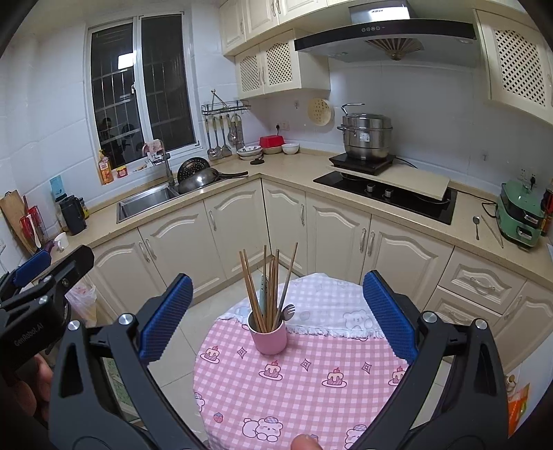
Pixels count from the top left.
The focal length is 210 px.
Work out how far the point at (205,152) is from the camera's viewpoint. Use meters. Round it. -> 1.73 m
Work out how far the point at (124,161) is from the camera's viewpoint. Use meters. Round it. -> 1.36 m
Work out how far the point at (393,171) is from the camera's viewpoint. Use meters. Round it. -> 1.00 m
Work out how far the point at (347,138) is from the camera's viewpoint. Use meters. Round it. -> 1.05 m
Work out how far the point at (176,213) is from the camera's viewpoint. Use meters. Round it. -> 1.12 m
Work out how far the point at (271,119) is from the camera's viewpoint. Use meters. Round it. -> 1.97 m
